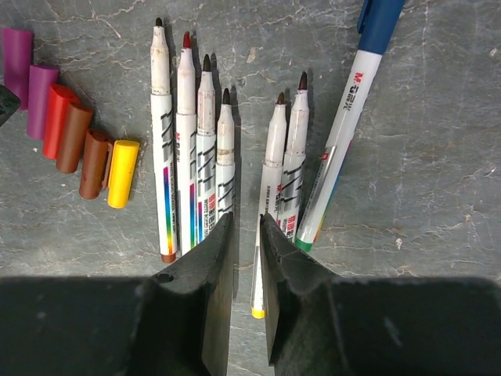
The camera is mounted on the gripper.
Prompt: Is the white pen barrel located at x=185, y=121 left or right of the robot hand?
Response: left

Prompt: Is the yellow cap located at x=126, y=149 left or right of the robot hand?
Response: left

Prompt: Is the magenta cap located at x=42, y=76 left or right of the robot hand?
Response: left

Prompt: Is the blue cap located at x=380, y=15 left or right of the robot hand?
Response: right

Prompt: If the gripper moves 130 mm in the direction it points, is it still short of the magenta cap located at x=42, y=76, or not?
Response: no

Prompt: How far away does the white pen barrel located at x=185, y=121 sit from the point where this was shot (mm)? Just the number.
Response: 146

